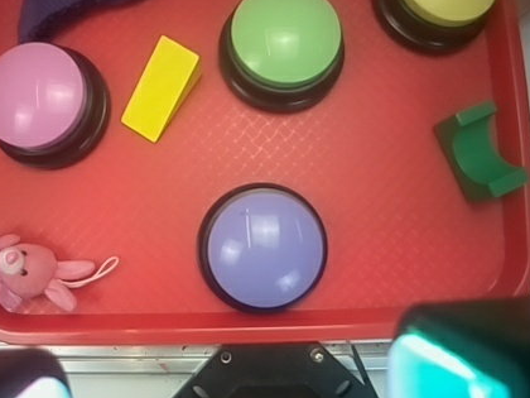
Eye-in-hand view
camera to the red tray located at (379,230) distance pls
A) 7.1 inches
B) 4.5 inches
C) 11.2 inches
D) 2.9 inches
C
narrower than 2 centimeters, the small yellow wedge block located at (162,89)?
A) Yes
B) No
B
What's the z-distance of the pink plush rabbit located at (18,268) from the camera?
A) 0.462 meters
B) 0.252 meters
B
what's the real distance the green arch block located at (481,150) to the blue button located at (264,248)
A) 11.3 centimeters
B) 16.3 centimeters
B
